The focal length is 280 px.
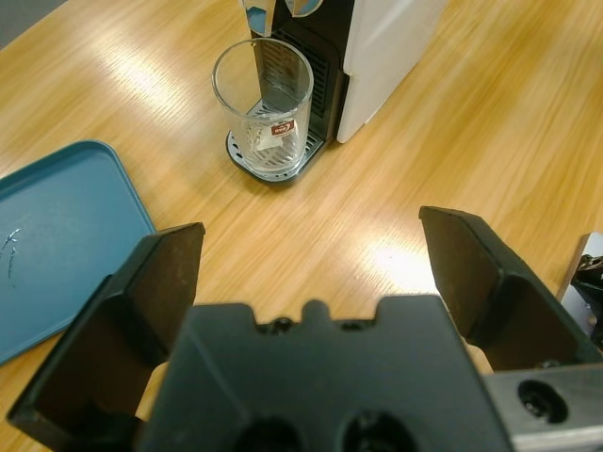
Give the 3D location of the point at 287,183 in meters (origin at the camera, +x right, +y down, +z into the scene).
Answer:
(-0.020, -0.061, 0.277)

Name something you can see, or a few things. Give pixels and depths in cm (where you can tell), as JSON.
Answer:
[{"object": "machine", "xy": [377, 46], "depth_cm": 20.5}, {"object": "glass", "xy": [261, 108]}]

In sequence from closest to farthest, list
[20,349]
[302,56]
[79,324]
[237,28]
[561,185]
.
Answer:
[79,324]
[302,56]
[20,349]
[561,185]
[237,28]

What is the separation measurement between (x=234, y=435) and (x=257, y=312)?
228 mm

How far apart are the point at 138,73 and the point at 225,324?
0.39m

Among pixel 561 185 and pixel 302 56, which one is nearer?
pixel 302 56

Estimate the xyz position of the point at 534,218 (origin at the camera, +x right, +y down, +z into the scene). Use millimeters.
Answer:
(249, -28, 304)

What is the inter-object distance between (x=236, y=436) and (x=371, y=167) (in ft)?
1.00

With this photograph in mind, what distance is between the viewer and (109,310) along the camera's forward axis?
0.07m

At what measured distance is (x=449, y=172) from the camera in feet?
1.03

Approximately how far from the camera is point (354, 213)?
0.964 feet

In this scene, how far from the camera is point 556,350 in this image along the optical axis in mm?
61

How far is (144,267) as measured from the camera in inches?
3.12

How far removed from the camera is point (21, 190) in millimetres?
277

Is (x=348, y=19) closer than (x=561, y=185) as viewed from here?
Yes

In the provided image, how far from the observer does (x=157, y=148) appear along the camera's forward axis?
0.986 ft

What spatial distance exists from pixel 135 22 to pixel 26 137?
0.19 meters

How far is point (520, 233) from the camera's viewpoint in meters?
0.30
